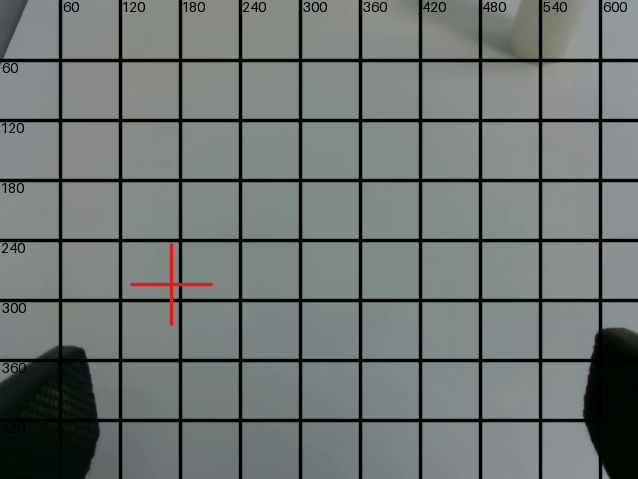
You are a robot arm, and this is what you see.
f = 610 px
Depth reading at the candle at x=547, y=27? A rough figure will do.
Roughly 49 cm

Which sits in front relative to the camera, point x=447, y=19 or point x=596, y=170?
Point x=596, y=170

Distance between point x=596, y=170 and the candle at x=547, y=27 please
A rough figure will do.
Roughly 12 cm

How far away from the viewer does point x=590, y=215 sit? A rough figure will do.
Roughly 44 cm

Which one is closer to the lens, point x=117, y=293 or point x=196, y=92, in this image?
Point x=117, y=293

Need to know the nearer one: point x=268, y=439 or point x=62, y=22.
Point x=268, y=439

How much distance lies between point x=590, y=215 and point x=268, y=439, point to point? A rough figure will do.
Roughly 27 cm

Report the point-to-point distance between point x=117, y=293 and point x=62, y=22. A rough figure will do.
Roughly 28 cm

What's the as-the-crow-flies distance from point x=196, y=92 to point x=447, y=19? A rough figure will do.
Roughly 24 cm

